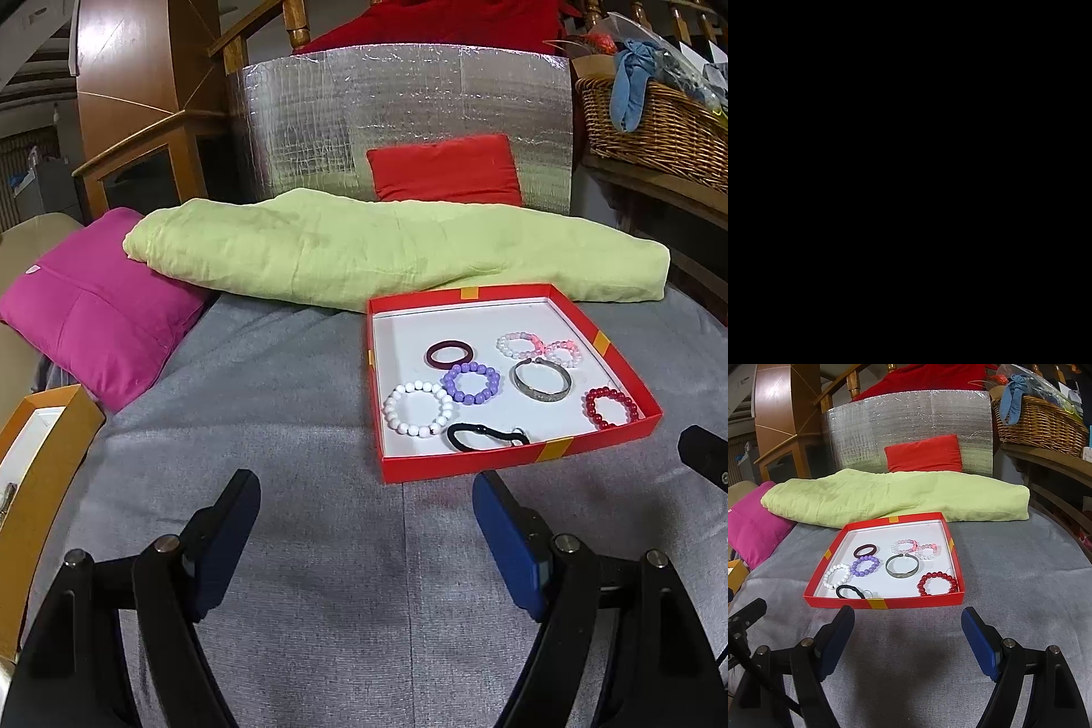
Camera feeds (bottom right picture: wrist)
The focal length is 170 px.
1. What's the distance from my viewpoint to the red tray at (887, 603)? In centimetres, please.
Estimated at 23.8 centimetres.
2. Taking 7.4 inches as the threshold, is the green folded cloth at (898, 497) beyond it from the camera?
yes
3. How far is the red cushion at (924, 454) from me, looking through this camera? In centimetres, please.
Roughly 82.8 centimetres from the viewpoint.
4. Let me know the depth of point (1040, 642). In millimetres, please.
Depth: 160 millimetres.
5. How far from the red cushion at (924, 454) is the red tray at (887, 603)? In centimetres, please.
It's about 83.4 centimetres.
